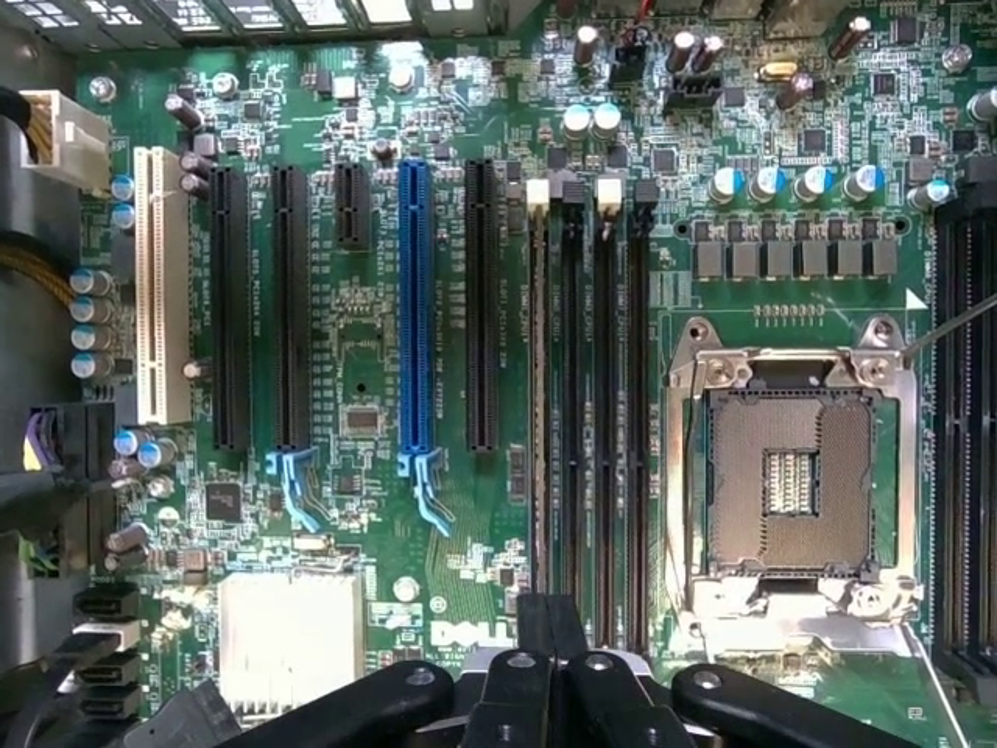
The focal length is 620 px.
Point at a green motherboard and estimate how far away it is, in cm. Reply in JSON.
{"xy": [628, 257], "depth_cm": 19.1}
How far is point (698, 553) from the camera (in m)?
0.193
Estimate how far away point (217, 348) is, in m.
0.193
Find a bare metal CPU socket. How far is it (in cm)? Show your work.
Pixel: (790, 452)
Endpoints: (790, 391), (790, 572)
Span in the image = 572 − 391 = 181 px
True span ≈ 5.7 cm
Distance from the camera = focal length × true span ÷ span in the image = 620 × 5.7 ÷ 181 = 19.5 cm
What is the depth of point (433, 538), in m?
0.200
